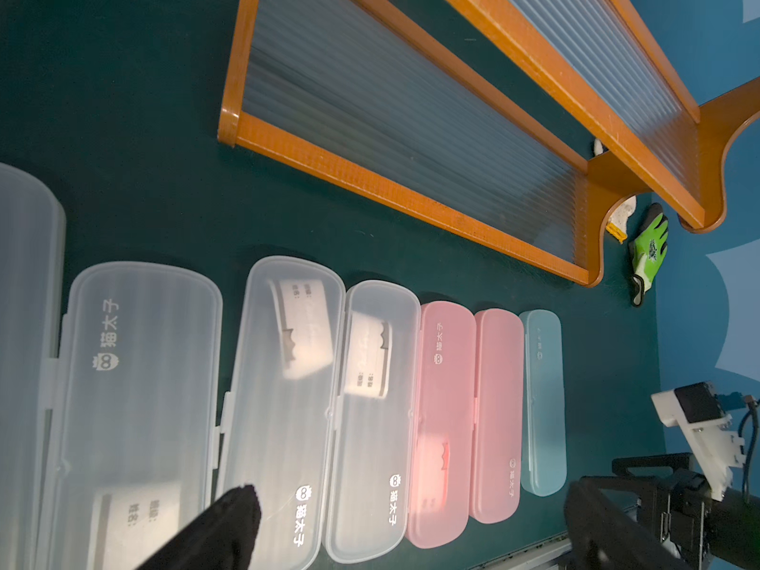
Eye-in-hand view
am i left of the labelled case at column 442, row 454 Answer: Yes
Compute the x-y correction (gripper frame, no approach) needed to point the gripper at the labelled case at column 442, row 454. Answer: It's 0.027 m to the right and 0.176 m down.
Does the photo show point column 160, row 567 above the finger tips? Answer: No.
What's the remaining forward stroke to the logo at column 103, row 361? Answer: The logo at column 103, row 361 is 0.085 m ahead.
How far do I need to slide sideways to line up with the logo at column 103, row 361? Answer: 0.177 m to the left.
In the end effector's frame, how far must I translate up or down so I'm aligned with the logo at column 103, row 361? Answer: For the arm to point straight at the logo at column 103, row 361, its up/down shift in the end effector's frame is 0.022 m down.
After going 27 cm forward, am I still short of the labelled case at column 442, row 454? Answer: No
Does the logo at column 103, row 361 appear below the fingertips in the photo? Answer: No.
